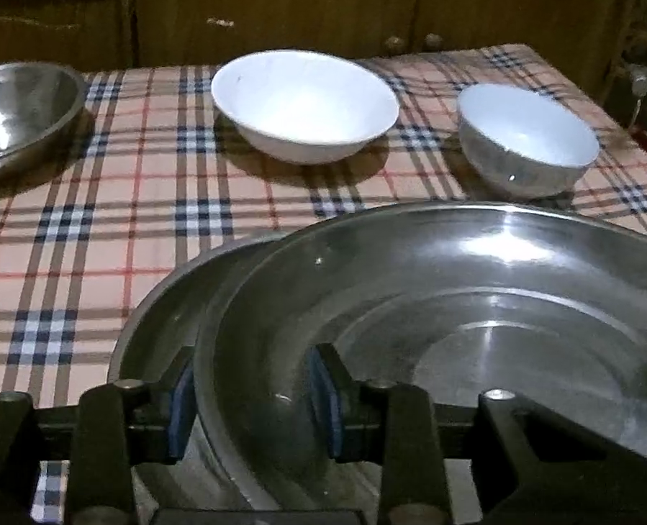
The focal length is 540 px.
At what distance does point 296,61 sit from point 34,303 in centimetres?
31.6

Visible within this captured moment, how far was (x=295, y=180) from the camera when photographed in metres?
0.428

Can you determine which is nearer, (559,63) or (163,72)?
(163,72)

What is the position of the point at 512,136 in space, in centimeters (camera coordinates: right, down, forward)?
(17.9, -11.5, 47.1)

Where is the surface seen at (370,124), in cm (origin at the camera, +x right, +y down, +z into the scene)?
(4.0, -11.5, 44.0)

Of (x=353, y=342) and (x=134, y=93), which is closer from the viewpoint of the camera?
(x=353, y=342)

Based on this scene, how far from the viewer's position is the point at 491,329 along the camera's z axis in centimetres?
21.7

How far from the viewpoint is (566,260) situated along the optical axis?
0.237 meters

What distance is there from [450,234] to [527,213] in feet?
0.136

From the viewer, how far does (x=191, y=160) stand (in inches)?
16.84

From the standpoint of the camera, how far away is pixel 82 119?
0.455m

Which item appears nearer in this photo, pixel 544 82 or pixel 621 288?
pixel 621 288

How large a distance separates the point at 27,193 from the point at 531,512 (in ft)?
1.366

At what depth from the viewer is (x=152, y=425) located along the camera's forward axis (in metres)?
0.100

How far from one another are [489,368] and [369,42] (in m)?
0.615

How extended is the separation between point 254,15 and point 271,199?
37.9 centimetres

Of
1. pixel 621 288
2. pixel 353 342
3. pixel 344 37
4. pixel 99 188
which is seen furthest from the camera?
pixel 344 37

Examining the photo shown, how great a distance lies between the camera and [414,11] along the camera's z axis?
68.9 cm

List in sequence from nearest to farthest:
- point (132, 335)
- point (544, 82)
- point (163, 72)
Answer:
point (132, 335) → point (163, 72) → point (544, 82)

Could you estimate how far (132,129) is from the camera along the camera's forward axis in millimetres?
449

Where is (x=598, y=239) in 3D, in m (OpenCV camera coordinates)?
(0.132, -0.009, 0.233)

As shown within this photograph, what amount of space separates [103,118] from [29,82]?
0.264 feet

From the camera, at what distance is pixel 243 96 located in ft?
1.465
